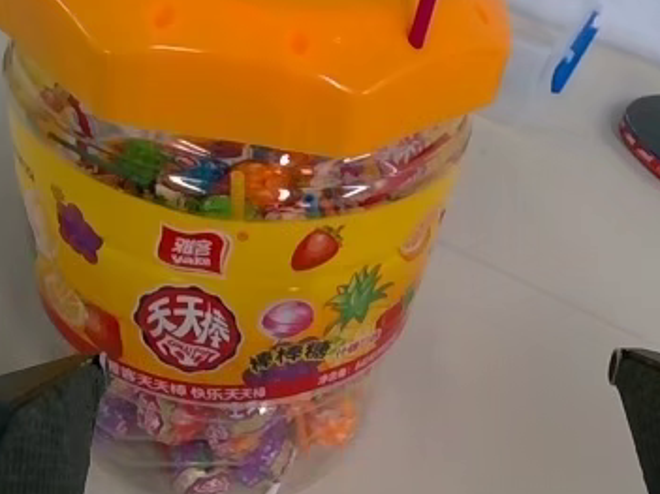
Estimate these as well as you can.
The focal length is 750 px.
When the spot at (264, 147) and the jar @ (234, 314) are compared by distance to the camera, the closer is the spot at (264, 147).
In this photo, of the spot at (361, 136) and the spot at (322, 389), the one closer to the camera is the spot at (361, 136).
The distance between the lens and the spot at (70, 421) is 8.6 centimetres.
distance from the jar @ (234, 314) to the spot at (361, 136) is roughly 6.4 centimetres
